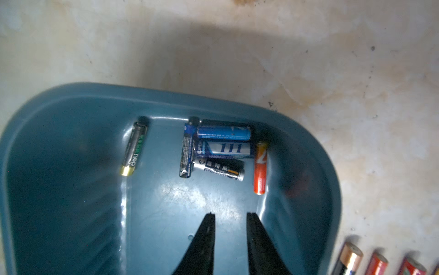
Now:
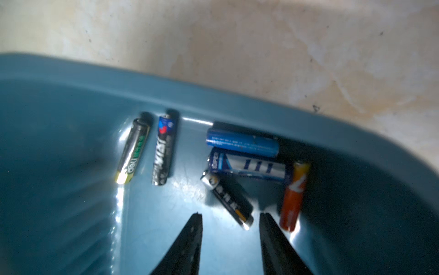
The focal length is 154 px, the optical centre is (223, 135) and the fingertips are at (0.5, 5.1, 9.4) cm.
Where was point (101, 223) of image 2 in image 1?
[108, 213]
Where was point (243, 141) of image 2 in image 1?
[224, 131]
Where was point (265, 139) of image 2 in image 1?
[240, 129]
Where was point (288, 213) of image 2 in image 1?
[258, 180]
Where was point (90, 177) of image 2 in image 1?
[99, 173]
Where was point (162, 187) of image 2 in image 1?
[160, 175]
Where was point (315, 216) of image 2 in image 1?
[276, 179]
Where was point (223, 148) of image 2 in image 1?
[210, 138]
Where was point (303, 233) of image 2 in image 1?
[270, 194]
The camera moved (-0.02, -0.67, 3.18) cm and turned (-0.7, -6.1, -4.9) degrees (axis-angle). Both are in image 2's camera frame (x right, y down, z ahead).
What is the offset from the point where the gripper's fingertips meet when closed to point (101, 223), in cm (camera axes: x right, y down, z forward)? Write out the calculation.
In image 1: (108, 213)
Lens distortion: small
Corrected for the turn = (108, 213) rotated by (0.7, 6.1, 4.9) degrees = (127, 197)
Shift in x = 127 - 101 = 26 px
Pixels from centre = 127 - 223 = -96 px
Depth = (focal length * move right - pixels from centre * move ahead) / shift = (154 * (-0.02) - (-96) * 3.18) / 26 = (-3.08 - (-305.28)) / 26 = 302.2 / 26 = 11.6 cm
Right of the camera ≈ -9.2 cm
Down from the camera ≈ 6.2 cm
From the fingertips = (right, down, depth) - fingertips = (-9.2, 6.2, 11.6) - (0.5, 5.1, 9.4) = (-9.7, 1.1, 2.2) cm
Between the fingers? no
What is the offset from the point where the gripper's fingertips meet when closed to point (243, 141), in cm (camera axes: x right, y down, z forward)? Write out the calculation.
In image 1: (224, 131)
Lens distortion: small, but non-square pixels can throw off triangulation
Depth ≈ 8.7 cm
Right of the camera = (x - centre x) * depth / focal length = (243 - 223) * 8.7 / 154 = 1.1 cm
Down from the camera = (y - centre y) * depth / focal length = (141 - 135) * 8.7 / 154 = 0.3 cm
From the fingertips = (right, down, depth) - fingertips = (1.1, 0.3, 8.7) - (0.5, 5.1, 9.4) = (0.6, -4.8, -0.7) cm
Between the fingers? no
